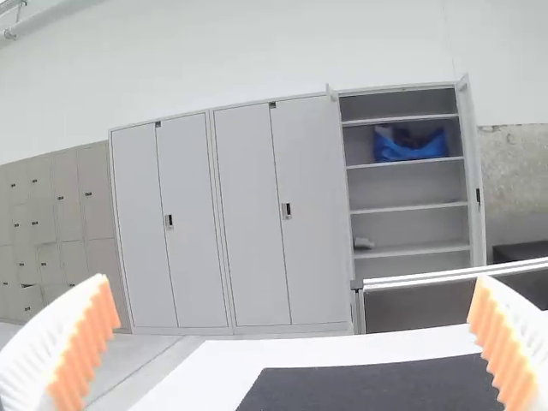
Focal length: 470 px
(1) Of the spot at pixel column 287, row 274 and the spot at pixel column 431, row 300, which has the smaller depth?
Solution: spot at pixel column 431, row 300
(2) Give me the range from the camera to the spot at pixel column 376, row 66. Answer in feet. Number only.
Solution: 12.1
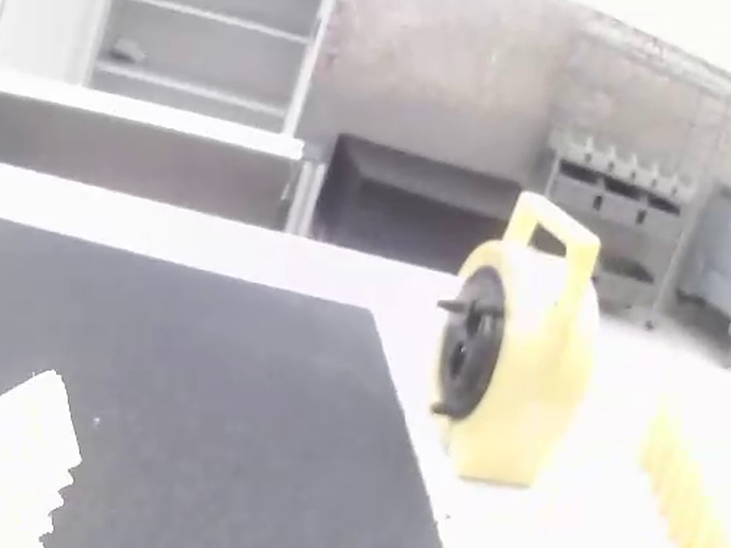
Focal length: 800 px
(3) Of the spot at pixel column 599, row 372 and the spot at pixel column 441, row 78, which has the smaller depth?
Solution: spot at pixel column 599, row 372
(4) Give me the range from the camera to the spot at pixel column 613, row 276. Answer in feet. Number only.
Solution: 13.4
